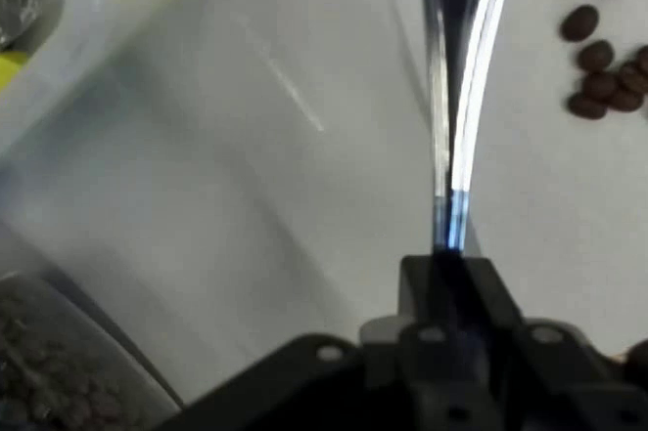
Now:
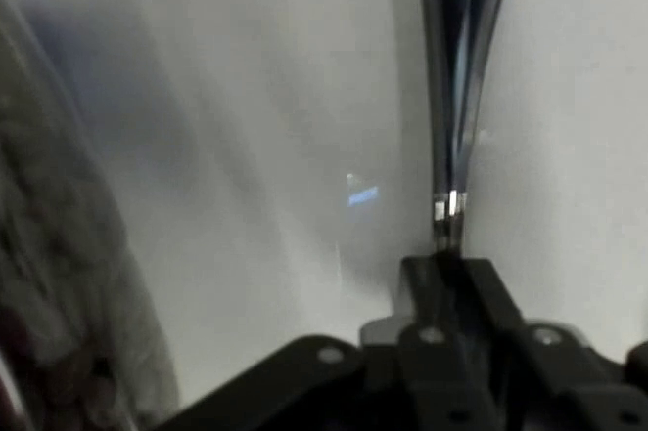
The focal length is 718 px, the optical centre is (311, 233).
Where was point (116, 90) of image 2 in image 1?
[119, 298]
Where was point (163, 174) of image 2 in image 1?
[164, 336]
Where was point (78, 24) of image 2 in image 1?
[85, 270]
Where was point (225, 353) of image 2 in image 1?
hidden
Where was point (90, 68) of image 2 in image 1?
[101, 291]
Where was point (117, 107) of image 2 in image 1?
[124, 308]
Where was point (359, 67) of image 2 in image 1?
[239, 242]
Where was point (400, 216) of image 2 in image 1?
[301, 316]
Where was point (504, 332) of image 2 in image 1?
on the gripper
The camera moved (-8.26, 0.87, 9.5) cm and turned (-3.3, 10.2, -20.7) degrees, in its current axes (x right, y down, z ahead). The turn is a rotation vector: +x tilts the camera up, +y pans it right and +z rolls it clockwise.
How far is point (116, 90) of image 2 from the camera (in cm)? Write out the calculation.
Match in image 1: (119, 298)
Lens distortion: small
Without the rotation = (119, 298) rotated by (3.3, -10.2, 20.7) degrees = (-27, 160)
Disparity in x = -27 − 116 = -143 px
Pixels from centre = -27 − 311 = -338 px
Depth = (focal length × move right − pixels from centre × move ahead) ÷ disparity = (718 × (-8.26) − (-338) × 9.5) ÷ (-143) = (-5930.68 − (-3211)) ÷ (-143) = -2719.68 ÷ (-143) = 19.0 cm
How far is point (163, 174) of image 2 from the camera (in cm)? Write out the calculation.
Match in image 1: (164, 336)
Lens distortion: small
Without the rotation = (164, 336) rotated by (3.3, -10.2, 20.7) degrees = (6, 214)
Disparity in x = 6 − 163 = -157 px
Pixels from centre = 6 − 311 = -305 px
Depth = (focal length × move right − pixels from centre × move ahead) ÷ disparity = (718 × (-8.26) − (-305) × 9.5) ÷ (-157) = (-5930.68 − (-2897.5)) ÷ (-157) = -3033.18 ÷ (-157) = 19.3 cm
